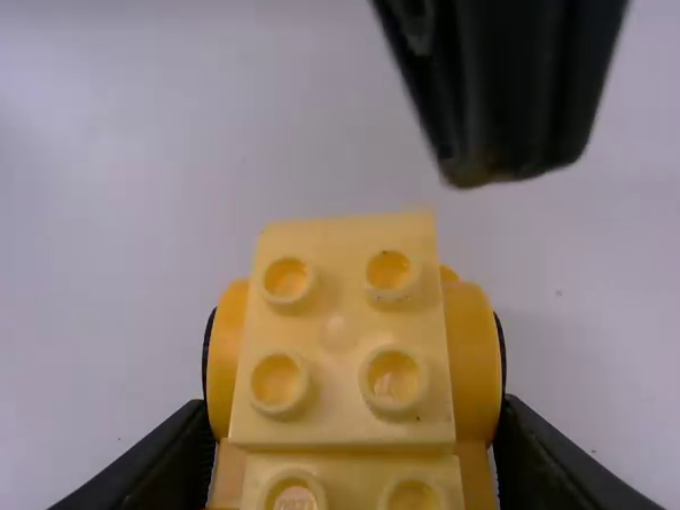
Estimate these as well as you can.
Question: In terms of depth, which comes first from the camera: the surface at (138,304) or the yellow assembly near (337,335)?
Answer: the yellow assembly near (337,335)

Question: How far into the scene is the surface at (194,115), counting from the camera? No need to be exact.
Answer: 17 centimeters

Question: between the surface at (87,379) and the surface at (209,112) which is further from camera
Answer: the surface at (209,112)

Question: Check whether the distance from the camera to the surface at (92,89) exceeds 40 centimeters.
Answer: no

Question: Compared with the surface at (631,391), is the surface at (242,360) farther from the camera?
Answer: no

